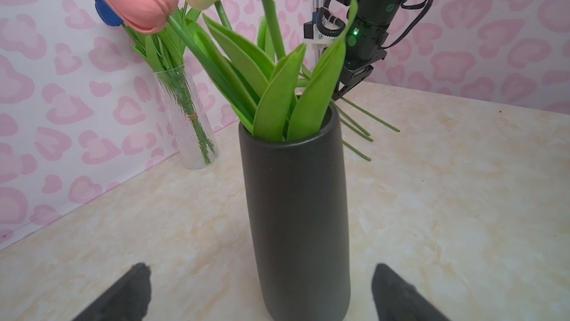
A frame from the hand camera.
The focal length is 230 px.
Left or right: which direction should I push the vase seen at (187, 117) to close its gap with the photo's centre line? right
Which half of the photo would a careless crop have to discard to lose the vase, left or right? left
